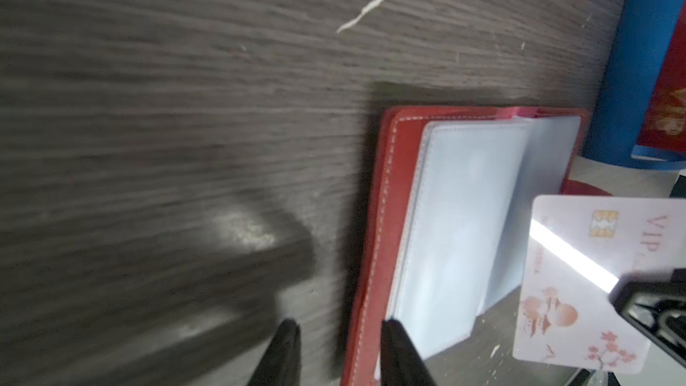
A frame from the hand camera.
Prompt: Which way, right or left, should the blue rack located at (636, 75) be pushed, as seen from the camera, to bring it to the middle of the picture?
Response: Left

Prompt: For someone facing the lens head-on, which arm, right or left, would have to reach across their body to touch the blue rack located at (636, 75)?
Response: Right

